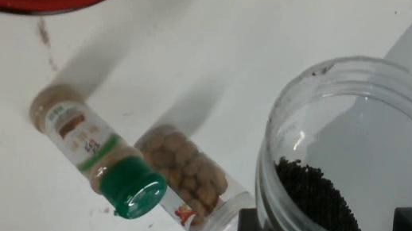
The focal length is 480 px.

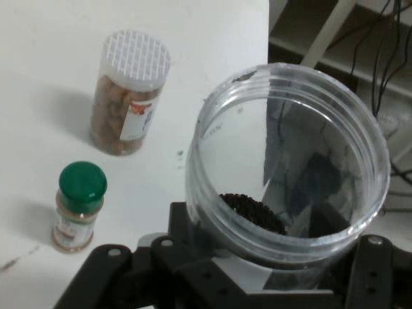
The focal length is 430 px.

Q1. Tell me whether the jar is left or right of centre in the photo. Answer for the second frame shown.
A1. Left.

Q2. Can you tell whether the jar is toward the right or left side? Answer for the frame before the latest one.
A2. Left.

